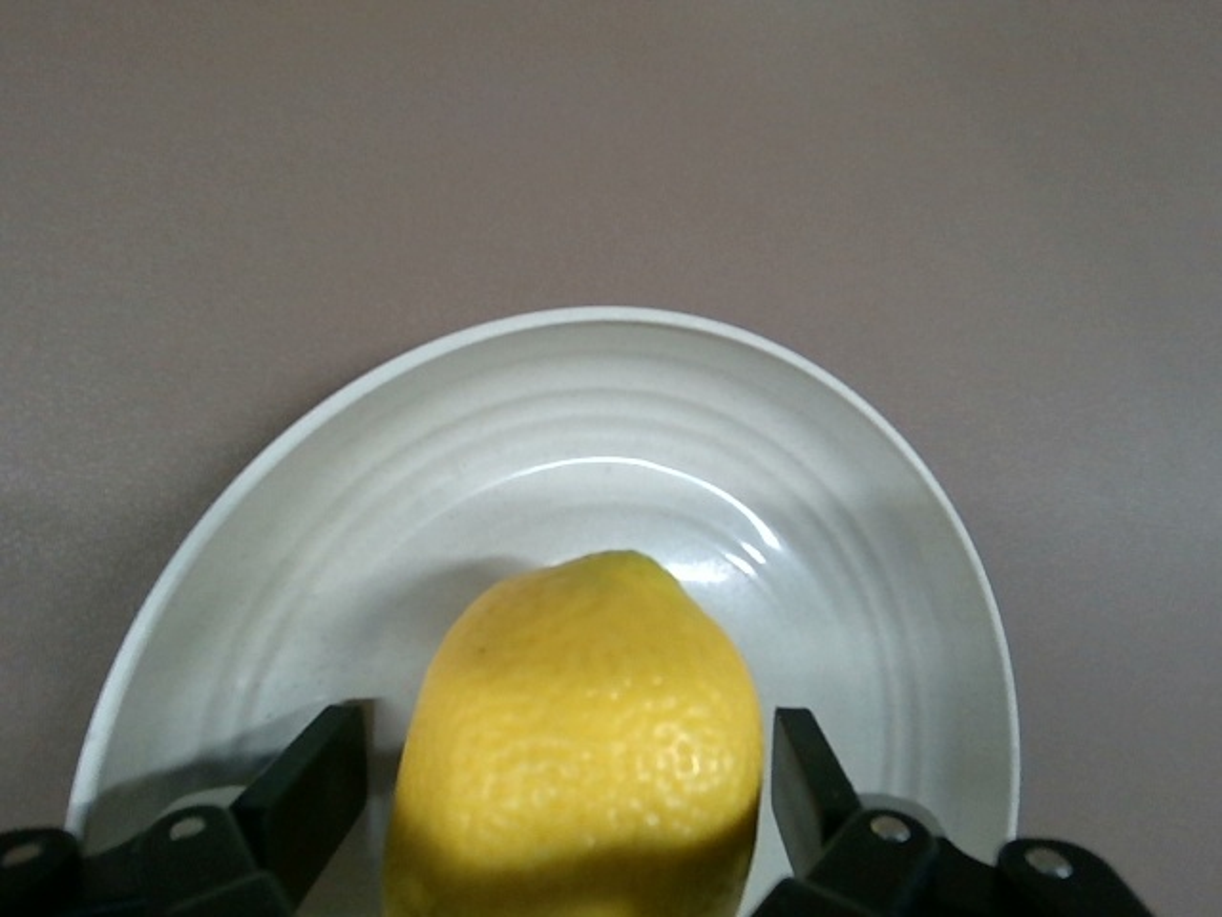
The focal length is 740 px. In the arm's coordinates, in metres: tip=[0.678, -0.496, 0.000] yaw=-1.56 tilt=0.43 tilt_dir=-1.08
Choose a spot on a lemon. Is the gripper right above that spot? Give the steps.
Lemon: at (571, 747)
Spot straight below the gripper: (570, 746)
Offset right in the image ≈ -0.020 m
Offset up in the image ≈ 0.016 m
Image right, in the arm's axes = (cos(yaw), sin(yaw)) = (cos(-1.56), sin(-1.56)) = (0.011, -1.000)
Image up, in the arm's axes = (-sin(yaw), cos(yaw)) = (1.000, 0.011)
Move = offset right × image right + offset up × image up = -0.020 × (0.011, -1.000) + 0.016 × (1.000, 0.011) = (0.016, 0.020) m
New position = tip + move = (0.678, -0.496) + (0.016, 0.020) = (0.694, -0.476) m
Distance to move = √(0.016² + 0.020²) = 0.026 m
Lined up (within 0.02 m)? 0.026 ≥ 0.02, so no
